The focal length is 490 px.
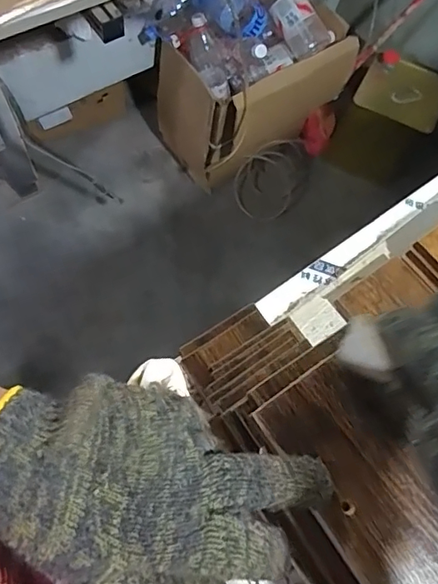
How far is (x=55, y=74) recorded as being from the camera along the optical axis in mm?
1162

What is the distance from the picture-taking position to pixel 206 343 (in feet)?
1.471

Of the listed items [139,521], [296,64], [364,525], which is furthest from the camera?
[296,64]

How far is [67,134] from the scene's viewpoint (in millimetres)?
1633

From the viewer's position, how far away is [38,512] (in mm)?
223

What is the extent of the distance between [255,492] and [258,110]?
3.659ft

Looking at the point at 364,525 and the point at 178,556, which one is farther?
the point at 364,525

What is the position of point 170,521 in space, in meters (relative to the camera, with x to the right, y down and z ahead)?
(-0.022, 0.098, 0.224)

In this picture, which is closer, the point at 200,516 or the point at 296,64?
the point at 200,516

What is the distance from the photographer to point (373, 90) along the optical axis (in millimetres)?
1452

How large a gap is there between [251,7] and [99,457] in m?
1.213

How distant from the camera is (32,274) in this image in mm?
1455

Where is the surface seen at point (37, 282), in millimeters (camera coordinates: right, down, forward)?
(-563, -31, 1461)

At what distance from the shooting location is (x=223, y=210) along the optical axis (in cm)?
158.0

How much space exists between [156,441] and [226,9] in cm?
113.2

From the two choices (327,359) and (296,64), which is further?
(296,64)

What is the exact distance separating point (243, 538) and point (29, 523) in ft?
0.314

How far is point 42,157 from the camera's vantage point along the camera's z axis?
1.522 metres

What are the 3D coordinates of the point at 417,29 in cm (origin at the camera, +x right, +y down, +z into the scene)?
(64.0, -85.2, 153.9)

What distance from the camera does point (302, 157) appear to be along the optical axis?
169.2 cm

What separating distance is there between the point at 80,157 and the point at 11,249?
1.277 feet

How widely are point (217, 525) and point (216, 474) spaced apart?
0.068 feet

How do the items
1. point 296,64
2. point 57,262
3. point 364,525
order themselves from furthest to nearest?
1. point 57,262
2. point 296,64
3. point 364,525
